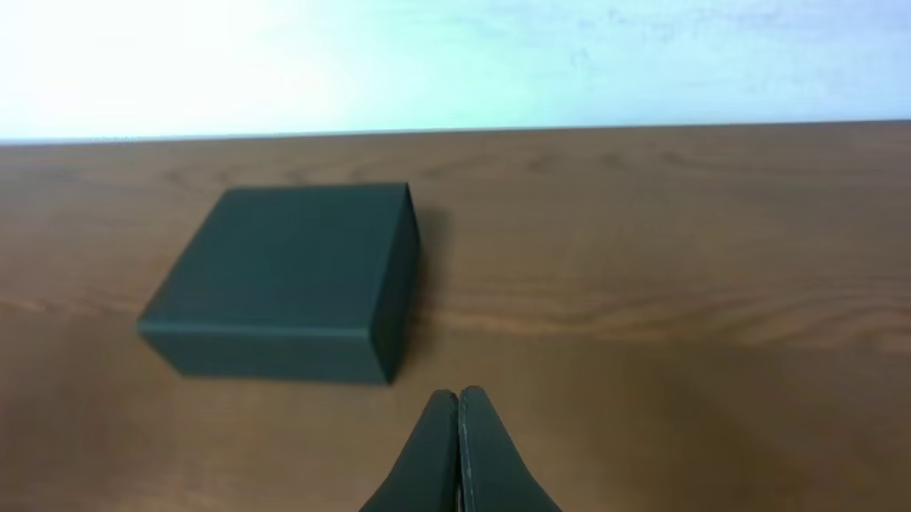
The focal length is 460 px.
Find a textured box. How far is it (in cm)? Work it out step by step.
Pixel: (282, 297)
Edge pixels: (170, 274), (413, 284)
Span in pixels = sqrt((413 - 170)^2 + (284 - 274)^2) = 243 px
True span ≈ 21.7 cm
Distance = focal length * true span / span in pixels = 460 * 21.7 / 243 = 41.1 cm
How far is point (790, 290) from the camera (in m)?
0.422
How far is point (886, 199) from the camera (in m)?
0.488
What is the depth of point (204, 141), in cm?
73.8
